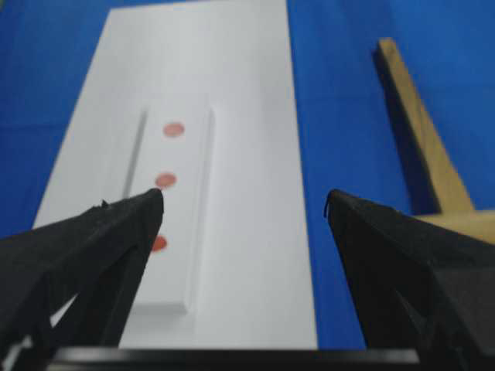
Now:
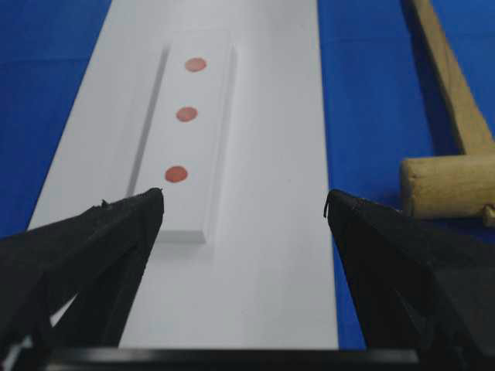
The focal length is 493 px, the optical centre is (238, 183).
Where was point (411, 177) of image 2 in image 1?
hidden
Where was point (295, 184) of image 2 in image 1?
[275, 247]
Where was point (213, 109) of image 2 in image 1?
[191, 174]
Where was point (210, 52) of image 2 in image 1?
[188, 116]
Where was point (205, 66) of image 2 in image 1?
[183, 131]
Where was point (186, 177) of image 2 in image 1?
[165, 246]
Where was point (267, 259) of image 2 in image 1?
[250, 328]
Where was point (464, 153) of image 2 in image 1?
[440, 210]
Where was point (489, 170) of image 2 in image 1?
[466, 229]
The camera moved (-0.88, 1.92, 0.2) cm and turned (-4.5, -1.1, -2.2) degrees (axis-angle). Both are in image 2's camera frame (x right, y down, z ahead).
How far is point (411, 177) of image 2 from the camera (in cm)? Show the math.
Same point in image 1: hidden, so can't triangulate
Depth by eye ≈ 32.5 cm
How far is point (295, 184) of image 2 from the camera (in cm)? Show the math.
Same point in image 1: (275, 247)
Lens distortion: small
Without the rotation = (275, 247) rotated by (4.5, 1.1, 2.2) degrees = (283, 210)
Disparity in y = 210 − 184 = 26 px
Pixels from centre = 210 − 183 = 27 px
Depth = (focal length × move down − pixels from centre × move ahead) ÷ disparity = (493 × 1.92 − 27 × 0.2) ÷ 26 = (946.56 − 5.4) ÷ 26 = 941.16 ÷ 26 = 36.2 cm
